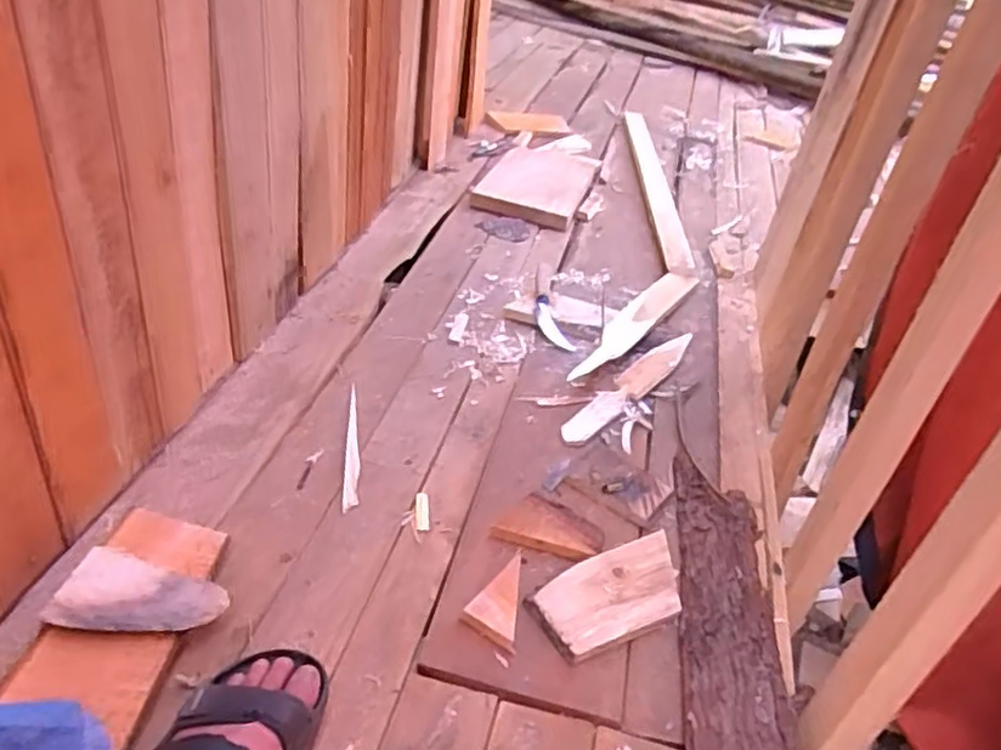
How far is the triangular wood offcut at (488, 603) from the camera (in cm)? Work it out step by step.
Edge pixels: (518, 549), (510, 654)
Actual span ≈ 10.6 cm
Span in the image = √((518 − 510)² + (654 − 549)²) = 105 px
Focal length ≈ 760 px
Distance from the camera = focal length × actual span / span in the image = 760 × 10.6 / 105 = 76.7 cm
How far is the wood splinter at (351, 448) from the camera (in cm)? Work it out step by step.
Edge pixels: (354, 384), (345, 512)
Actual span ≈ 15.9 cm
Span in the image = √((354 − 345)² + (512 − 384)²) = 128 px
Distance from the camera = focal length × actual span / span in the image = 760 × 15.9 / 128 = 94.4 cm
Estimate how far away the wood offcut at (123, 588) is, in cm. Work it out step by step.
Edge pixels: (59, 587), (230, 604)
Actual span ≈ 15.6 cm
Span in the image = √((230 − 59)² + (604 − 587)²) = 172 px
Distance from the camera = focal length × actual span / span in the image = 760 × 15.6 / 172 = 68.9 cm
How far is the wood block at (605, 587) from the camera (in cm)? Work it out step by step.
Edge pixels: (546, 626), (676, 569)
Actual span ≈ 14.7 cm
Span in the image = √((676 − 546)² + (626 − 569)²) = 142 px
Distance from the camera = focal length × actual span / span in the image = 760 × 14.7 / 142 = 78.7 cm
